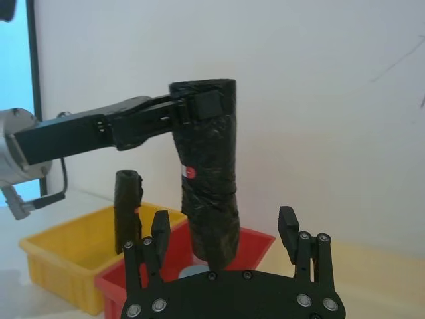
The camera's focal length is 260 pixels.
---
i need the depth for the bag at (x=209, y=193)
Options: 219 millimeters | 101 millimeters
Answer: 219 millimeters
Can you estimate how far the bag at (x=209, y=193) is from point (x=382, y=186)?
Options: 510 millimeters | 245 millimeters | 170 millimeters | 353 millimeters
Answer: 353 millimeters
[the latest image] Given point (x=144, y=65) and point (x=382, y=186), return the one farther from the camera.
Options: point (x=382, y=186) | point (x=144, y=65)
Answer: point (x=144, y=65)
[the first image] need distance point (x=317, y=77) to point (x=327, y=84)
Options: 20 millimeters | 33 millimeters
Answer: 20 millimeters
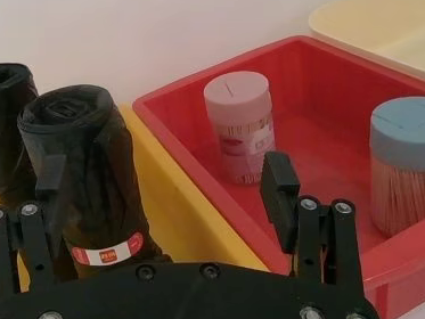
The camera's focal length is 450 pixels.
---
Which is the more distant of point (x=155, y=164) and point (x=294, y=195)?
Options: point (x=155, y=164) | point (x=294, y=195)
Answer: point (x=155, y=164)
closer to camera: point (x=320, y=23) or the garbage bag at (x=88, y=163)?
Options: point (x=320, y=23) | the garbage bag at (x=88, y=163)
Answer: the garbage bag at (x=88, y=163)
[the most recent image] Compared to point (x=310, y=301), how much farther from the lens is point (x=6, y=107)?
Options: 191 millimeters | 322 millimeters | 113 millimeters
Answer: 113 millimeters
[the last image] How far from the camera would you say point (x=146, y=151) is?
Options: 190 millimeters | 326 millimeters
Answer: 326 millimeters
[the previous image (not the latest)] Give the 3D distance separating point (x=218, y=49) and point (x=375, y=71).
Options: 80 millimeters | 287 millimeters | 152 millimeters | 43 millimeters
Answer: 287 millimeters
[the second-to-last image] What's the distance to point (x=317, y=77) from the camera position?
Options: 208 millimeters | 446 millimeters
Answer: 446 millimeters
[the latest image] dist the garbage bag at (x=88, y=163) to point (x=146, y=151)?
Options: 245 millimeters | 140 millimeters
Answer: 140 millimeters
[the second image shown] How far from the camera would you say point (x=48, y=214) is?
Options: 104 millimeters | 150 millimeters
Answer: 150 millimeters
